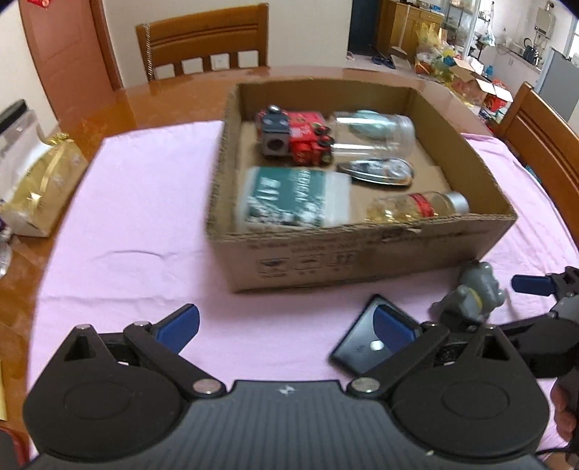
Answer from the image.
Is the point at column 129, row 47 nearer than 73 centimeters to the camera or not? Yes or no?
no

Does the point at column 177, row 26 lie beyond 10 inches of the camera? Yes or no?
yes

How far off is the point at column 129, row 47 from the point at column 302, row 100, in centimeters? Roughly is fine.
The distance is about 201 centimeters.

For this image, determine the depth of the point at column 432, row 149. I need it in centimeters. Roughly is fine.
About 29 centimeters.

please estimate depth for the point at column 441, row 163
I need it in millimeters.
276 millimeters.

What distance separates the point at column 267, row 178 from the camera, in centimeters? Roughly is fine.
It's about 20 centimeters away.

